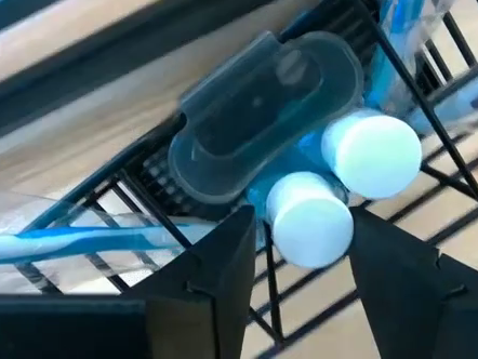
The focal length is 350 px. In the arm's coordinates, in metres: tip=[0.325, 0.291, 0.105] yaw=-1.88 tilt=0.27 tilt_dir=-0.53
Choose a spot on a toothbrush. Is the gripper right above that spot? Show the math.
Toothbrush: at (27, 247)
Spot straight below the gripper: (301, 228)
Offset right in the image ≈ -0.072 m
Offset up in the image ≈ 0.001 m
Image right, in the arm's axes = (cos(yaw), sin(yaw)) = (cos(-1.88), sin(-1.88)) = (-0.304, -0.953)
Image up, in the arm's axes = (-sin(yaw), cos(yaw)) = (0.953, -0.304)
Move = offset right × image right + offset up × image up = -0.072 × (-0.304, -0.953) + 0.001 × (0.953, -0.304) = (0.023, 0.068) m
Goal = tip + move = (0.325, 0.291) + (0.023, 0.068) = (0.348, 0.359) m
Distance to move = √(0.023² + 0.068²) = 0.072 m
Lined up (within 0.02 m)? 0.072 ≥ 0.02, so no
